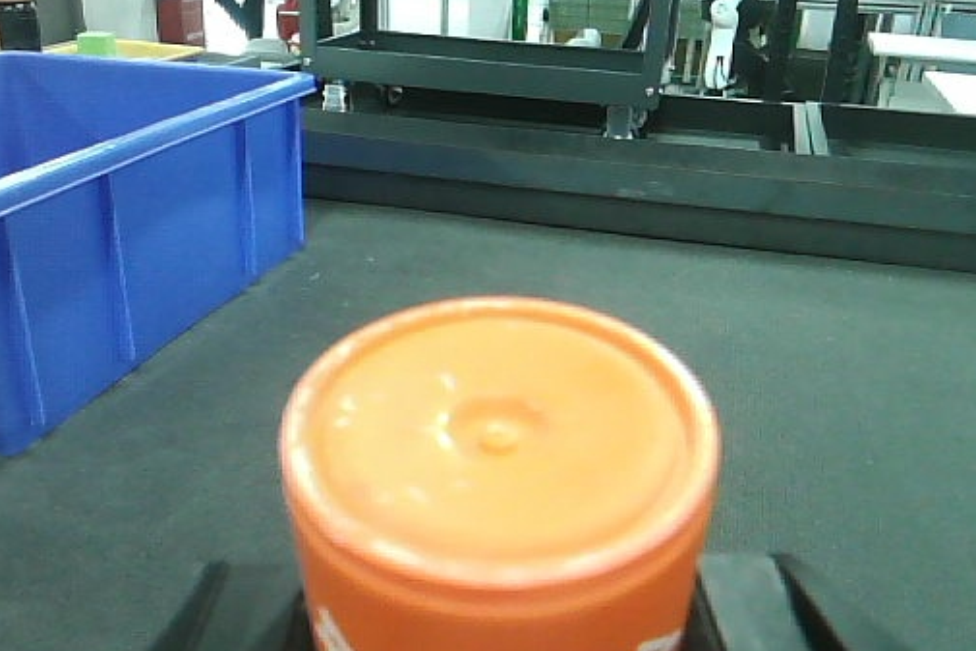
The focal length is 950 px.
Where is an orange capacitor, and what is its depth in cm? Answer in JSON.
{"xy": [499, 568], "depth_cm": 8.1}
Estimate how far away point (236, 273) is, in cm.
84.5
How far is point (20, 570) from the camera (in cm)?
51.0
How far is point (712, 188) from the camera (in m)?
0.986
